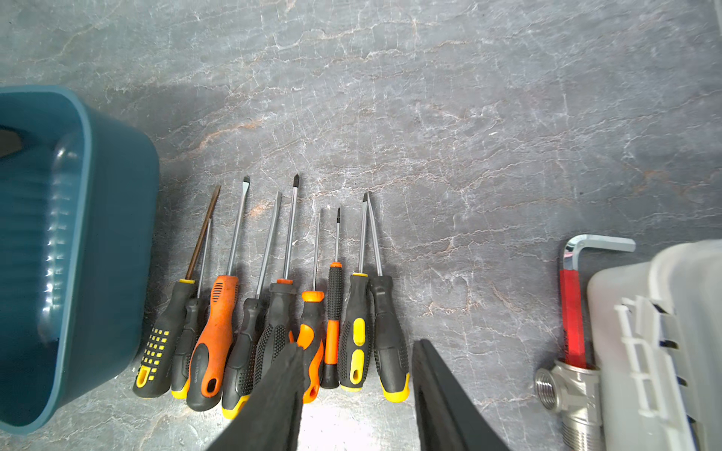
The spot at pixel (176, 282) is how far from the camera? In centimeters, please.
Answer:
Roughly 24.6 cm.
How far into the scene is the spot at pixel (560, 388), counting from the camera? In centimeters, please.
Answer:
I'd say 17.1 cm.
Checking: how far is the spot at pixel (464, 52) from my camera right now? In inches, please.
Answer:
It's about 10.9 in away.
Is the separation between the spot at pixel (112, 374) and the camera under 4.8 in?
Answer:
nope
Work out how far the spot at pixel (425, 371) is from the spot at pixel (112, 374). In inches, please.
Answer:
That's roughly 11.0 in.
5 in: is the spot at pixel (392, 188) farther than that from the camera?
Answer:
yep
